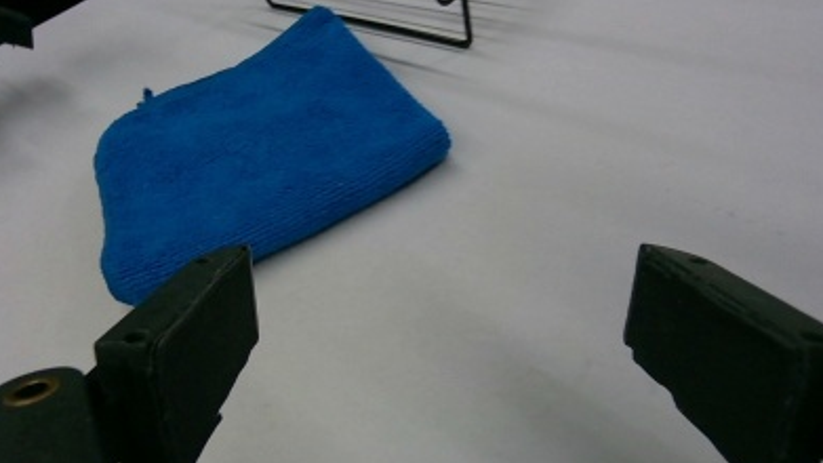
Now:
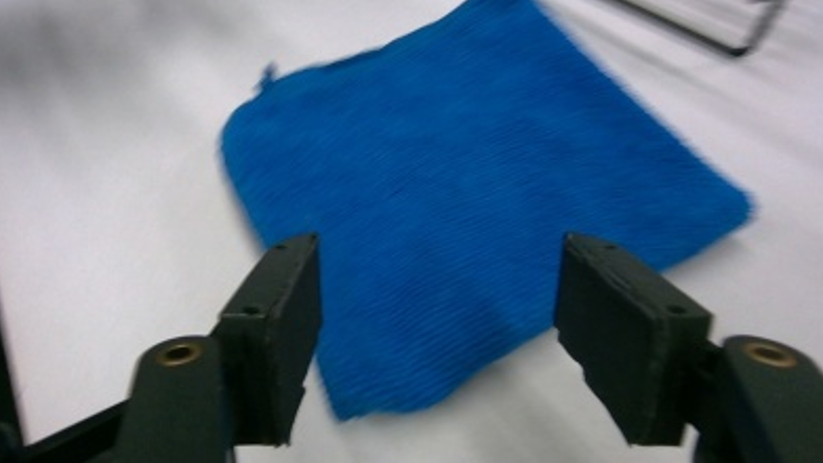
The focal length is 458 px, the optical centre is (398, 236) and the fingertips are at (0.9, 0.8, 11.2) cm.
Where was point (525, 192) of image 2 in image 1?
[300, 149]
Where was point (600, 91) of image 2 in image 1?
[368, 73]
